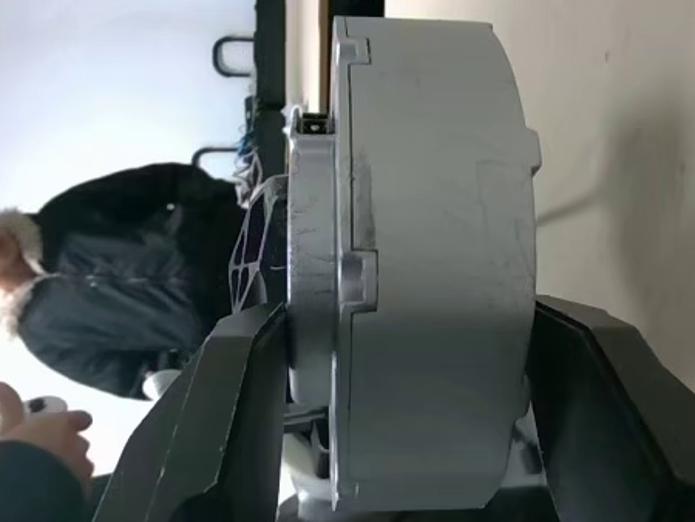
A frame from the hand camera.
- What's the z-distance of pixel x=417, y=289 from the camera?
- 8.5cm
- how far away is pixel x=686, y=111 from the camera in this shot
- 18.4cm
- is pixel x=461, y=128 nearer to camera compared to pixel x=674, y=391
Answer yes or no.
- No
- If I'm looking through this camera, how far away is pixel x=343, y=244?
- 8.5cm
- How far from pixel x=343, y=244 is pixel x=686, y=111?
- 14.9cm
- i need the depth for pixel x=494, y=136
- 9.3cm
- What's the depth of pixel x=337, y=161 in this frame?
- 8.9cm
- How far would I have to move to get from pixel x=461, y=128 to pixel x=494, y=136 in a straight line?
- 0.5cm
